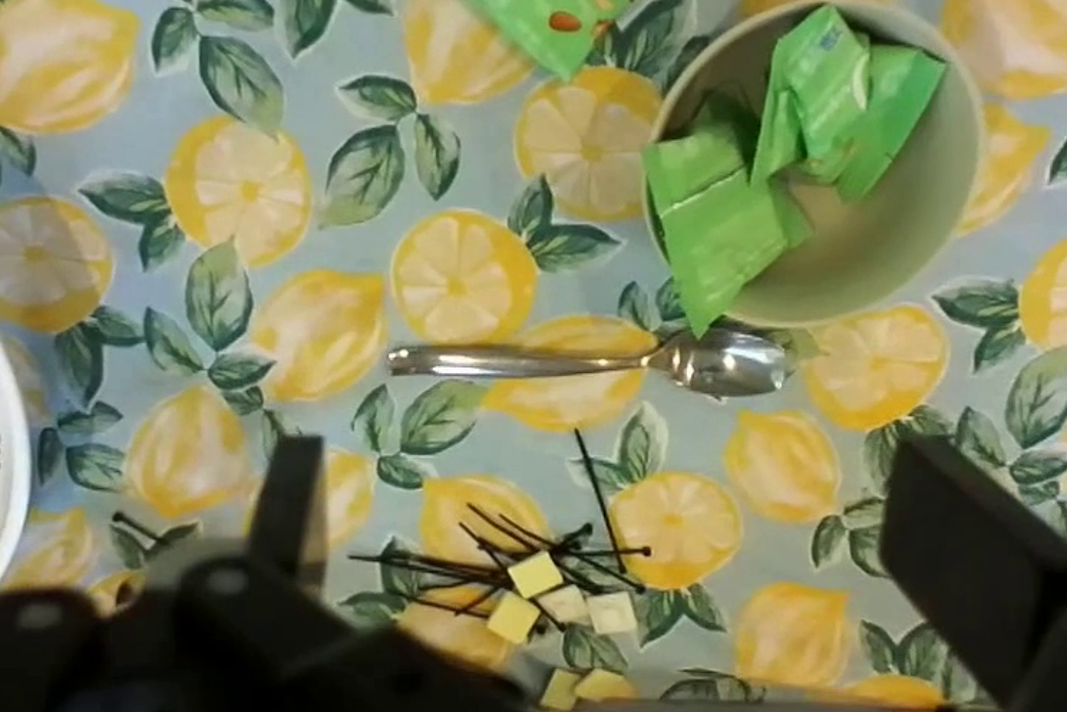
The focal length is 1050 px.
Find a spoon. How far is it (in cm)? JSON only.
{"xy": [732, 363], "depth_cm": 54.2}
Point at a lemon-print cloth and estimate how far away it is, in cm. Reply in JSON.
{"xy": [254, 177], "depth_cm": 53.2}
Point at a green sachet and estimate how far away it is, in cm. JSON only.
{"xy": [904, 72], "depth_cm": 45.0}
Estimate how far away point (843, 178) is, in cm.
49.1
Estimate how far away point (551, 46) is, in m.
0.48
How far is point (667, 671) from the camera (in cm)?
64.4
